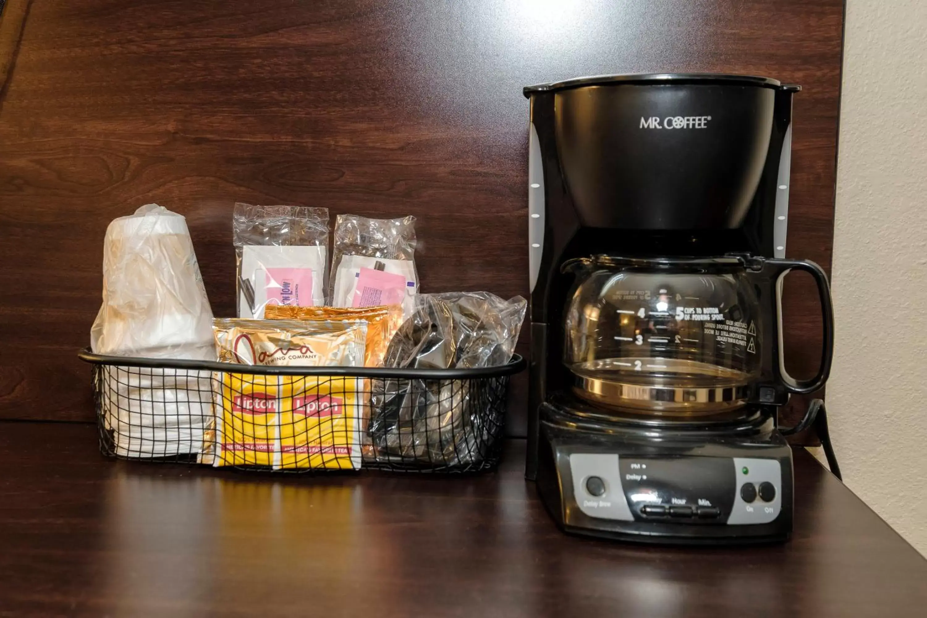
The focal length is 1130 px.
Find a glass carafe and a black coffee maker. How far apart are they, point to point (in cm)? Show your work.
Glass carafe: at (671, 332), depth ≈ 69.4 cm
Black coffee maker: at (662, 308), depth ≈ 68.7 cm
Difference in the image plane ≈ 1.6 cm
Depth difference = 69.4 − 68.7 = 0.7 cm
Total distance = √(difference in the image plane² + depth difference²) = √(1.6² + 0.7²) = 1.7 cm
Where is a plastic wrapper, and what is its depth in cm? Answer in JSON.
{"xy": [153, 330], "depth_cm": 75.2}
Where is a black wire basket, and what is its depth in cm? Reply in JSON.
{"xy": [301, 416], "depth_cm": 72.3}
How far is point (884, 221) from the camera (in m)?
0.821
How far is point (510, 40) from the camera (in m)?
0.814
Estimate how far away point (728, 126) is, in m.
0.647
